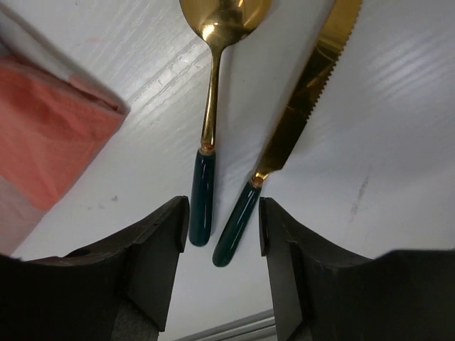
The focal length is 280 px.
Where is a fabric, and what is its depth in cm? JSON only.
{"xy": [57, 118], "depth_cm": 15.1}
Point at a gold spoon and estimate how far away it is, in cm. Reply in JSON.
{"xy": [222, 21], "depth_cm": 11.2}
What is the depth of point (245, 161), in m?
0.166
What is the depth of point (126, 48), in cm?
14.0
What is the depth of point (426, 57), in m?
0.124
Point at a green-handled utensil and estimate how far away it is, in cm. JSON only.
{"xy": [337, 28], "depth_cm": 11.9}
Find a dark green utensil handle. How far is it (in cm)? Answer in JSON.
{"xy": [231, 236], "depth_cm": 19.1}
